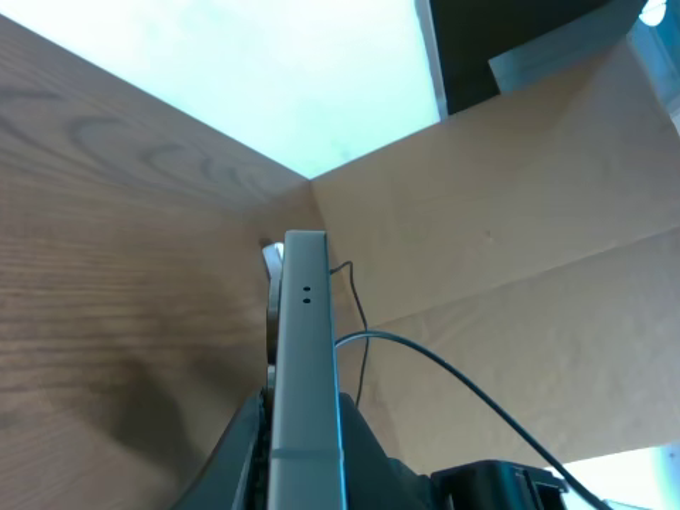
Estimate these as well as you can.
Depth-wise, of point (275, 77) and point (405, 361), the nearer is point (275, 77).
Depth-wise, of point (98, 279) and point (451, 234), the nearer is point (98, 279).
The camera sees the tan cardboard wall located at (536, 227) at a depth of 103 centimeters.
In this image, the depth of point (655, 241) is roughly 96 centimeters.
A string stretched from point (98, 279) to the tan cardboard wall located at (536, 227) would measure 91 centimeters.
Seen from the camera, point (432, 240) lies at a depth of 110 centimeters.
In this image, the depth of point (551, 218) is roughly 102 centimeters.
